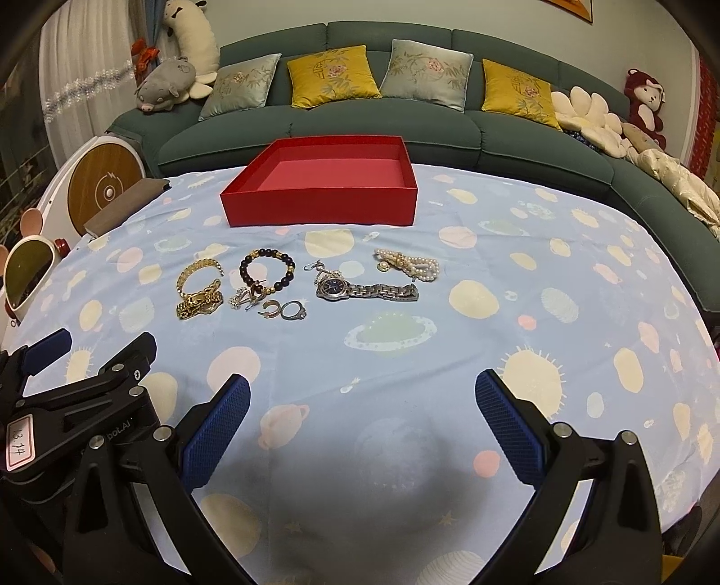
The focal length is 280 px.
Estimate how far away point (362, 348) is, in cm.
20.9
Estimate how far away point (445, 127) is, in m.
0.831
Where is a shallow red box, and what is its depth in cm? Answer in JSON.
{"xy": [313, 179], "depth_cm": 42.2}
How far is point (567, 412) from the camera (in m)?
0.156
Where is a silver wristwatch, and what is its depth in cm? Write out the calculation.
Pixel: (331, 289)
Edge pixels: (317, 288), (417, 289)
Apparent size = √((417 − 317)² + (289 − 288)²) = 100 px
Physical size ≈ 9.2 cm
Depth = focal length × physical size ÷ apparent size = 280 × 9.2 ÷ 100 = 25.8 cm
